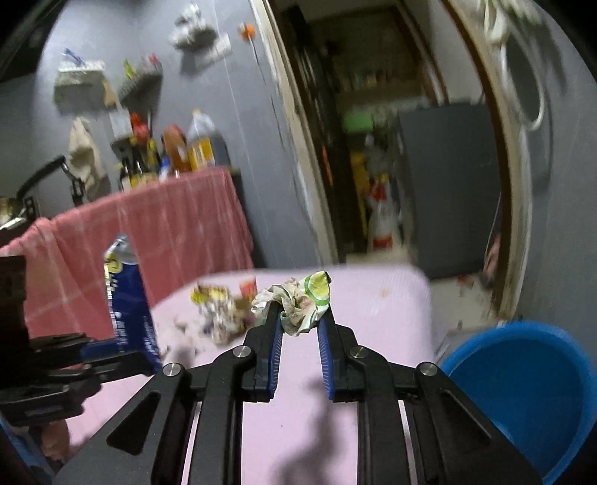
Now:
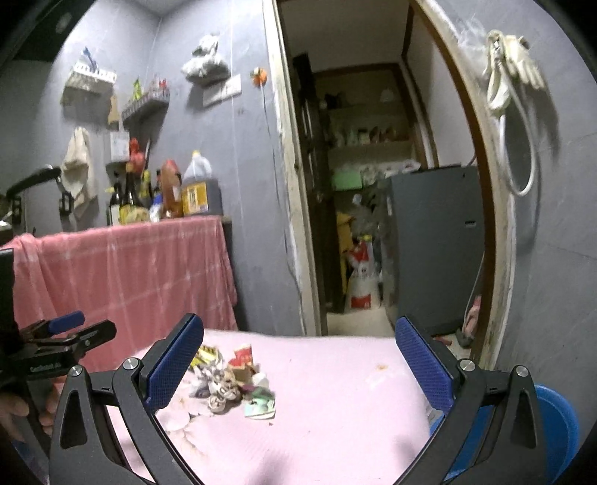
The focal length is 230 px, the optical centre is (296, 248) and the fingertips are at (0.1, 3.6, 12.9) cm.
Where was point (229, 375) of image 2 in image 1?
[232, 307]
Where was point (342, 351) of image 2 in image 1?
[345, 279]
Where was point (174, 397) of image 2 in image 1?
[184, 337]
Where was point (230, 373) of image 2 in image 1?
[232, 305]
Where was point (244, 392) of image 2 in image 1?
[247, 324]
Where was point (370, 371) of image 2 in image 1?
[373, 298]
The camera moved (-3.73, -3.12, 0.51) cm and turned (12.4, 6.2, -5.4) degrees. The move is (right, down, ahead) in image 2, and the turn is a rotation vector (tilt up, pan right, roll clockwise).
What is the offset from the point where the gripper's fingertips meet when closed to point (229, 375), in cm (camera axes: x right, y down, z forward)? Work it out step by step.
Match in image 1: (232, 307)
Lens distortion: too large to triangulate
Depth by eye ≈ 24.0 cm
Right of the camera ≈ -8.1 cm
Down from the camera ≈ 15.4 cm
Offset = (right, down, depth) - fingertips = (-8.1, 15.4, 24.0) - (0.1, 3.6, 12.9) = (-8.2, 11.8, 11.1) cm
Between the fingers? no
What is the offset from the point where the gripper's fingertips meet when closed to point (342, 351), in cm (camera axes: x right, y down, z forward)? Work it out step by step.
Match in image 1: (345, 279)
Lens distortion: too large to triangulate
Depth by eye ≈ 31.6 cm
Right of the camera ≈ 6.9 cm
Down from the camera ≈ 15.4 cm
Offset = (right, down, depth) - fingertips = (6.9, 15.4, 31.6) - (0.1, 3.6, 12.9) = (6.8, 11.8, 18.7) cm
Between the fingers? no
